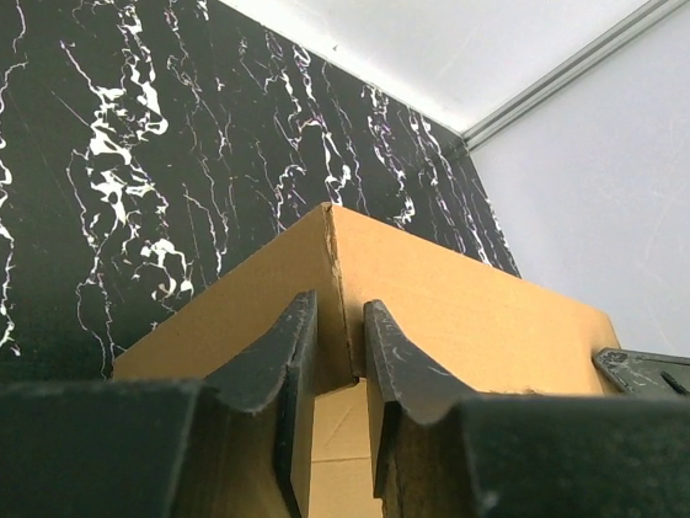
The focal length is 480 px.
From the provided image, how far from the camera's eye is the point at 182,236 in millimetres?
337

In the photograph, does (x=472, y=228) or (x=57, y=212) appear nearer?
(x=57, y=212)

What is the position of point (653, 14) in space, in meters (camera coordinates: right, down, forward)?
(0.460, -0.365, 0.695)

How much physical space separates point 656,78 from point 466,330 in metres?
0.72

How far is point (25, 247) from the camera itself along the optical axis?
262 mm

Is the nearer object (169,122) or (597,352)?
(597,352)

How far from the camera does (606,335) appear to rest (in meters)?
0.31

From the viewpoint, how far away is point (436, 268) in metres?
0.19

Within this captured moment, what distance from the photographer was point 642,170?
2.290 feet

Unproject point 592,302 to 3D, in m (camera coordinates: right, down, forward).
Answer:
(0.377, 0.066, 0.726)

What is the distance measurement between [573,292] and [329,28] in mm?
532

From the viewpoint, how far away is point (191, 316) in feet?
0.69

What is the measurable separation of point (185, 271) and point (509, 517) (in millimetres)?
319

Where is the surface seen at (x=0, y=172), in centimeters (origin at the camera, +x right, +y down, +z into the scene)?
(-19.6, -4.9, 27.0)

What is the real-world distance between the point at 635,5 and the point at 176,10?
0.67 metres

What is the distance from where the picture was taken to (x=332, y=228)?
0.15m

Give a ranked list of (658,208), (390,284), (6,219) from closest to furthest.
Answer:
(390,284)
(6,219)
(658,208)

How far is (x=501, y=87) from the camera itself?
80.5 centimetres

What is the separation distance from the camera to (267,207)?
412 millimetres

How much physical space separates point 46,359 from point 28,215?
8.4 centimetres

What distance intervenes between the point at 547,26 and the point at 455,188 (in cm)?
27.6

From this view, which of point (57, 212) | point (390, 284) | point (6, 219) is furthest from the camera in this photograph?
point (57, 212)
